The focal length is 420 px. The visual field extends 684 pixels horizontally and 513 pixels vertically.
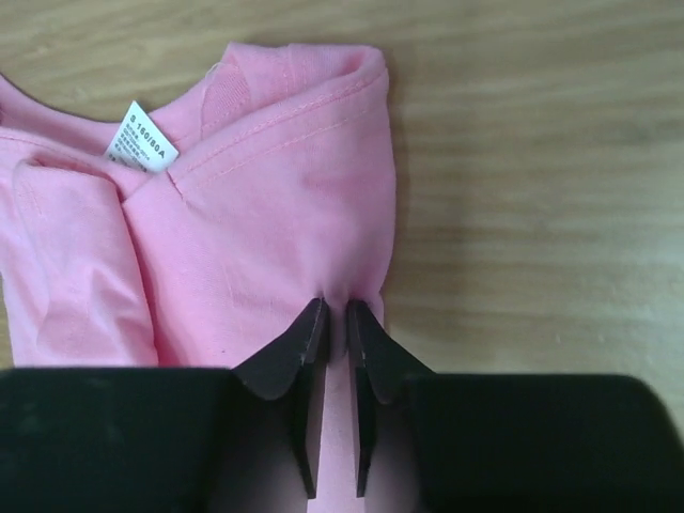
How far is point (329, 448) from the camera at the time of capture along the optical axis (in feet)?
0.51

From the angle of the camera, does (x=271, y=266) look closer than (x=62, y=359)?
Yes

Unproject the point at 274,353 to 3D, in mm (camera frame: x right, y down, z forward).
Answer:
(-15, 21, 91)

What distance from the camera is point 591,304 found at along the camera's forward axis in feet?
0.41

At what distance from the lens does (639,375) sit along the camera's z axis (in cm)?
12.4

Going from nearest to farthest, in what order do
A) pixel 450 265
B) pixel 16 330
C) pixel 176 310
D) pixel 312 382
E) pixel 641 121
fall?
pixel 312 382, pixel 641 121, pixel 450 265, pixel 176 310, pixel 16 330

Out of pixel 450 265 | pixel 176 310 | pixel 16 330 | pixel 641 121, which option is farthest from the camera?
pixel 16 330

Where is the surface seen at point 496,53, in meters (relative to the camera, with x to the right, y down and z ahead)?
(0.043, -0.057, 0.117)

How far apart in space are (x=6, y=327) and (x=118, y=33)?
0.648 feet

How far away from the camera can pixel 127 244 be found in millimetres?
180

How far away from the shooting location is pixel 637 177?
0.11 metres

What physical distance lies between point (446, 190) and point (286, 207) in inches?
2.11

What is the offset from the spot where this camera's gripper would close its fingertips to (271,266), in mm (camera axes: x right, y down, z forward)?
(-24, -14, 5)

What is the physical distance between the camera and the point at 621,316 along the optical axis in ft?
0.40

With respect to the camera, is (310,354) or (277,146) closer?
(310,354)

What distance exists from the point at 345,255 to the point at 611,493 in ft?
0.36

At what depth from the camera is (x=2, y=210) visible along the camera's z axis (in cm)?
20.6

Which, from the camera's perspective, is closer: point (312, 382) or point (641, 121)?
point (312, 382)

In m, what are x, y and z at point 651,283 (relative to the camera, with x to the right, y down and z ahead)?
(0.087, 0.008, 0.117)

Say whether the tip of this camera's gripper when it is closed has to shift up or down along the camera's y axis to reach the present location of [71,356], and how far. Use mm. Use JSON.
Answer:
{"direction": "down", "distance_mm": 29}

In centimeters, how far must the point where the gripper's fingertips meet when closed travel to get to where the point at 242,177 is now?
5.7

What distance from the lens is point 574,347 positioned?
5.09 inches

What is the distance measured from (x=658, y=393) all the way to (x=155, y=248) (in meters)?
0.19

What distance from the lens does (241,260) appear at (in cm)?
16.0

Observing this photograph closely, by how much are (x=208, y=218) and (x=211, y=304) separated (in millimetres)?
36

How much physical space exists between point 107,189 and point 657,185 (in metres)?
0.20

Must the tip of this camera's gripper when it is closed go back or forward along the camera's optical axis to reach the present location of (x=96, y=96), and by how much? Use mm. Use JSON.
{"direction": "forward", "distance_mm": 29}
